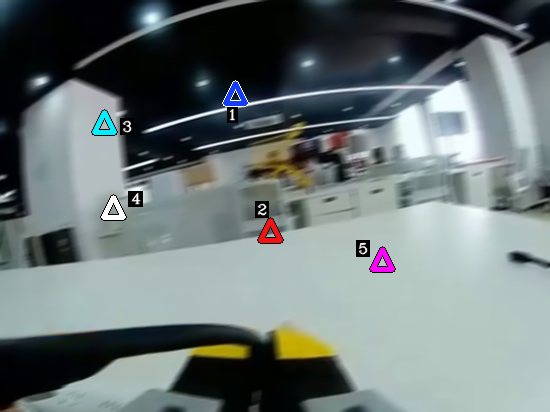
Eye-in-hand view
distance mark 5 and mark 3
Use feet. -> 11.2 feet
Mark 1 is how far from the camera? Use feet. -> 14.9 feet
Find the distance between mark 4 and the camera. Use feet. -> 7.1 feet
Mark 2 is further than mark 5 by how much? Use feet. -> 5.5 feet
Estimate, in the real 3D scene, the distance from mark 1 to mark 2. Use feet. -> 11.5 feet
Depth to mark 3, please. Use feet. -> 8.5 feet
